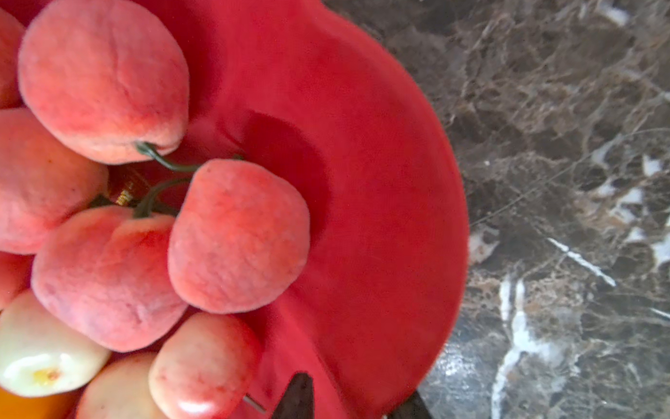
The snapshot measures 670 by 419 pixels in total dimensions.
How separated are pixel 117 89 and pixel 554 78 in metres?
0.133

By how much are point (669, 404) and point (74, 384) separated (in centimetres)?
22.1

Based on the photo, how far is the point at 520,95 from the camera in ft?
0.355

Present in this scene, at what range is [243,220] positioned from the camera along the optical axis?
8.6 cm

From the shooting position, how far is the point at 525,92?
0.108 meters

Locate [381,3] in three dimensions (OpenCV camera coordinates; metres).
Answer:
(0.016, -0.064, 0.107)

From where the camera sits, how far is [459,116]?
0.112 m

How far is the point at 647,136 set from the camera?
0.106 metres

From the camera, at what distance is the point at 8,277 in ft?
0.366

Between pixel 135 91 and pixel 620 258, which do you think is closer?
pixel 135 91

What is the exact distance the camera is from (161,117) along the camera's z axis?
0.094 m

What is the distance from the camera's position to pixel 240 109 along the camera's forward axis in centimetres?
11.5

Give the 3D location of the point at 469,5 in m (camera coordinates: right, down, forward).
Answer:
(0.045, -0.063, 0.105)

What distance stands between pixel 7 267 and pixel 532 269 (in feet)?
0.597

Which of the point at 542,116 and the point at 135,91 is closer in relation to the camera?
the point at 135,91

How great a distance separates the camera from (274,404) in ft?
0.409

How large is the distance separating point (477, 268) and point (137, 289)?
11.3 cm

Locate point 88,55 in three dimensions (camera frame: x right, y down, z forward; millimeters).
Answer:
(-62, -36, 84)

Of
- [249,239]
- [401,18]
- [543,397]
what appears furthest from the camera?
[543,397]

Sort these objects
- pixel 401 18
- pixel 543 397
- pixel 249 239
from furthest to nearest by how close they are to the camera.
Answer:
pixel 543 397, pixel 401 18, pixel 249 239

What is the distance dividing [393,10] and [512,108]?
0.051 meters

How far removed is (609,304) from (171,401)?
157 mm
